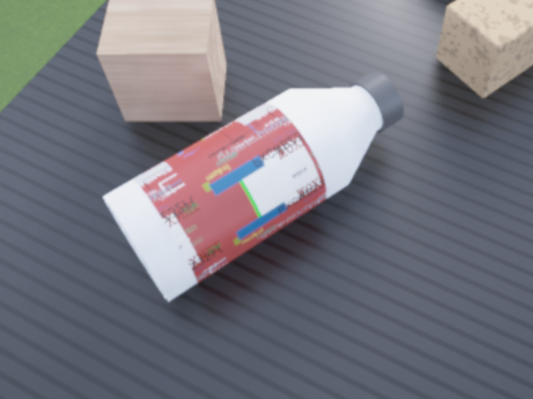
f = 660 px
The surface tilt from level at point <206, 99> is 90°.
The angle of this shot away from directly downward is 29°.
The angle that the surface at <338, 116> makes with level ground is 34°.
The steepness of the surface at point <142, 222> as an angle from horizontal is 12°.
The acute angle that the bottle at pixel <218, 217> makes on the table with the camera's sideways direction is 34°.
